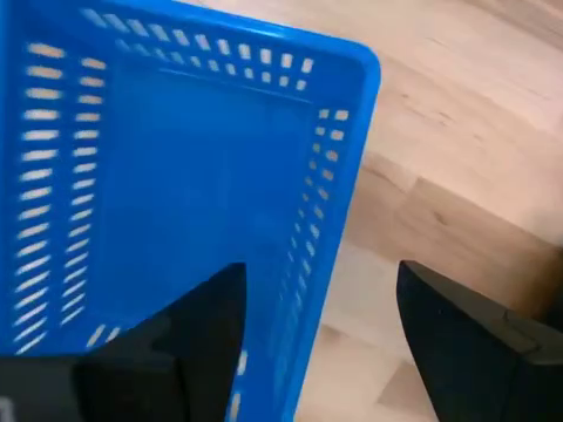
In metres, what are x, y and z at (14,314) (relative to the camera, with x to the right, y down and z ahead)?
(-0.095, 0.037, 0.135)

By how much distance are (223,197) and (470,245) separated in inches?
4.73

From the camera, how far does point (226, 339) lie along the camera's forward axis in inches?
3.17

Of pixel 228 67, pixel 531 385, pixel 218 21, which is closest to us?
pixel 531 385

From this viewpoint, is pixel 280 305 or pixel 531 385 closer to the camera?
pixel 531 385

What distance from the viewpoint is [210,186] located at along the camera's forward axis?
0.18 meters

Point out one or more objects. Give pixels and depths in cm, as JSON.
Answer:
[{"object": "middle-row blue basket", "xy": [143, 201], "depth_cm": 17.9}]

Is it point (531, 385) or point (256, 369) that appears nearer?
point (531, 385)

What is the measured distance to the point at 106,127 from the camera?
0.562 ft

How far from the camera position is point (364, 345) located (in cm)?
19.3

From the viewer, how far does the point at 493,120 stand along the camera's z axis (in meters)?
0.17

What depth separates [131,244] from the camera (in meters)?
0.18

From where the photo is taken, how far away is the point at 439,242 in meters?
0.18

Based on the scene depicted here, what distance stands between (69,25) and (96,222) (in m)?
0.09

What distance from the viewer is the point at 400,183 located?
0.575 ft

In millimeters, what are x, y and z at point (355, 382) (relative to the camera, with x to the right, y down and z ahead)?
(39, 90, 198)

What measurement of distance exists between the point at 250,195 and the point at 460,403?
0.404 ft

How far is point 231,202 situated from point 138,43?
0.246 feet
